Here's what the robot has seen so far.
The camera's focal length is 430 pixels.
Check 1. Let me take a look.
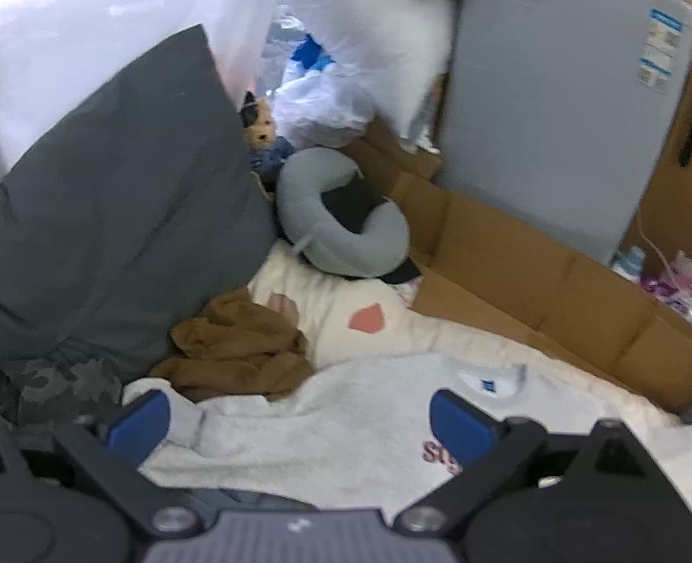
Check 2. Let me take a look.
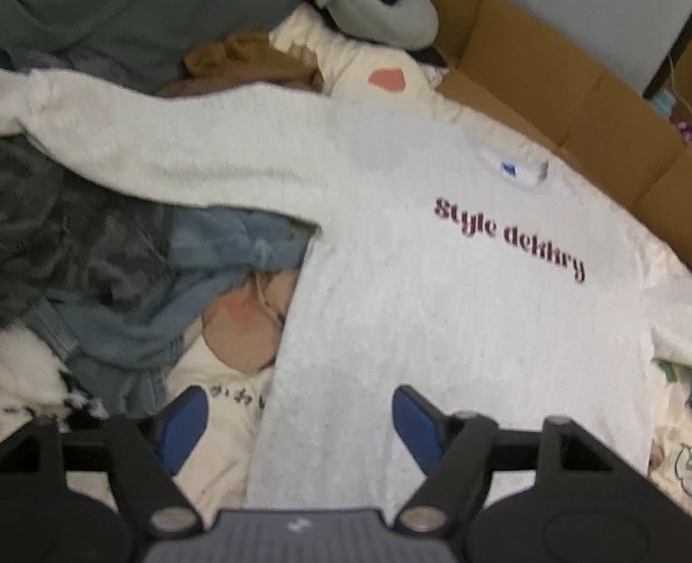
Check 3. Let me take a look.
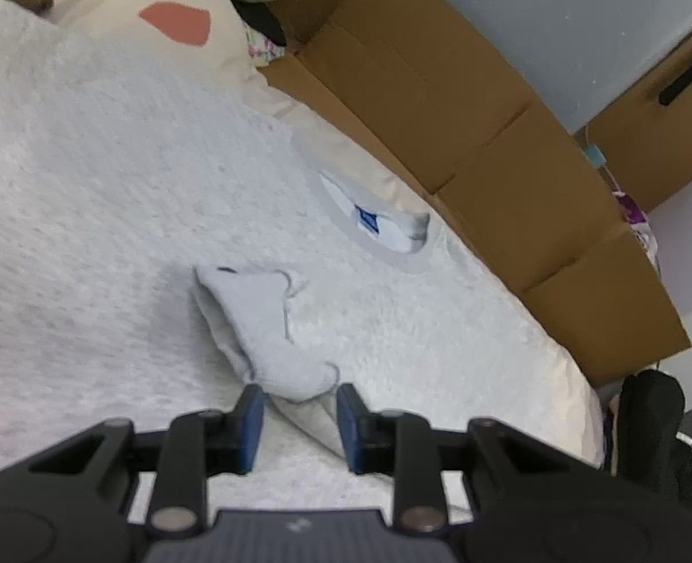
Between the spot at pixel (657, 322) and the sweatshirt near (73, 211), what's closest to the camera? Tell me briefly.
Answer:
Looks like the sweatshirt near (73, 211).
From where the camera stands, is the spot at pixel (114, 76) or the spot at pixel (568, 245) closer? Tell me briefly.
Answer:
The spot at pixel (114, 76), I think.
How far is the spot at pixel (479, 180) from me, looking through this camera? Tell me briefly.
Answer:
About 0.578 metres.
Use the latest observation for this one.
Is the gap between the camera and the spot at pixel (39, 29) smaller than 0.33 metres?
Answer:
Yes.
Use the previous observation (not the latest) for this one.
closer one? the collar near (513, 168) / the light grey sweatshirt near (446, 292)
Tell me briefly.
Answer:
Closer: the light grey sweatshirt
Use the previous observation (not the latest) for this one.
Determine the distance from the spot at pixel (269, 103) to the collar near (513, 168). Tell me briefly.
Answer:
Best guess: 0.425 metres.
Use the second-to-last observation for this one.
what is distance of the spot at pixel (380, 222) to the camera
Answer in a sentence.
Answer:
I'd estimate 0.568 metres.
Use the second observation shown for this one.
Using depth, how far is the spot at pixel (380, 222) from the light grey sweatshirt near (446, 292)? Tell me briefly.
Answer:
About 0.128 metres, straight-line.
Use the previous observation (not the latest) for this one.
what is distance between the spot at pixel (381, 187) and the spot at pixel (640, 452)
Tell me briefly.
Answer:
Close to 0.542 metres.
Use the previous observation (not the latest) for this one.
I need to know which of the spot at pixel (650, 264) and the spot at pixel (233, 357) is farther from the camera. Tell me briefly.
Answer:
Probably the spot at pixel (650, 264).
